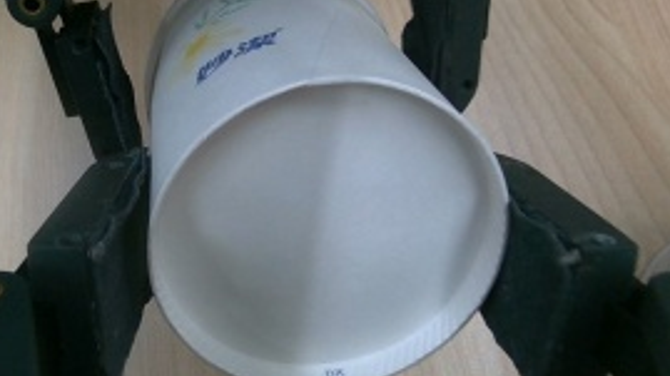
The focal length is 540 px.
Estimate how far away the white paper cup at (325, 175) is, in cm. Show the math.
Physical span ~ 4.9 cm
Edges: (153, 175), (499, 175)
Span in the image = 499 - 153 = 346 px
Depth = focal length * physical span / span in the image = 540 * 4.9 / 346 = 7.6 cm
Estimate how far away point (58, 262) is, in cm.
6.6
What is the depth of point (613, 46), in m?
0.205
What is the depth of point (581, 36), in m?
0.209
